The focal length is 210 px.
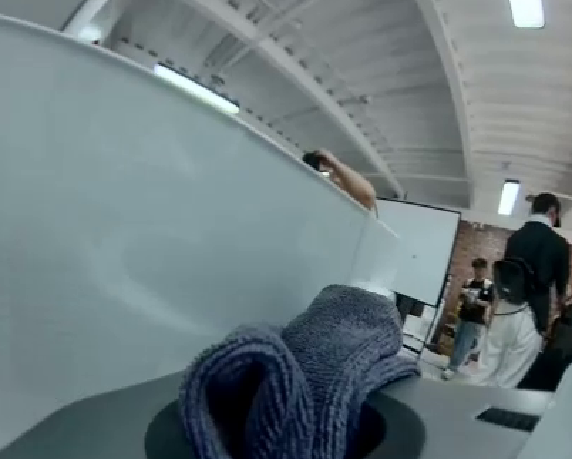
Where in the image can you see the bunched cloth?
[305, 385]

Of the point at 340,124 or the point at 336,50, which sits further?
the point at 340,124

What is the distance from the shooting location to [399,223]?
2049 mm

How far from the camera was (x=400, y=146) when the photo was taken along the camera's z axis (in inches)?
124.02

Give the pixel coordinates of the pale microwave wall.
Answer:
(86, 200)

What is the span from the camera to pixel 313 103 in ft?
9.473

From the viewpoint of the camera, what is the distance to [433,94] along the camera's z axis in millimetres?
1916

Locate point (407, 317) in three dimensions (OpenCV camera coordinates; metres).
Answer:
(2.408, 1.688, 3.704)

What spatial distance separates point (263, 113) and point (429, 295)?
3.603 metres

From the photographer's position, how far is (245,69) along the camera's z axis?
2.495 metres

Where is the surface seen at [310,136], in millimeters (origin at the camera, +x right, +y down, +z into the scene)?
(469, -1755, 3888)

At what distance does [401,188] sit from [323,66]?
3557mm

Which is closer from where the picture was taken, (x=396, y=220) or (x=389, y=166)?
(x=396, y=220)

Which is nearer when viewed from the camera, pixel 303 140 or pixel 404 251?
pixel 404 251

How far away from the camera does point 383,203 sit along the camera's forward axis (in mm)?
2178

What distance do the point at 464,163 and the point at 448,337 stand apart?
9.677 feet

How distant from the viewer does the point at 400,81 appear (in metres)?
1.956

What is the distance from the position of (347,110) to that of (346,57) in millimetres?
939

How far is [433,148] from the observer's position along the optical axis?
284.8cm
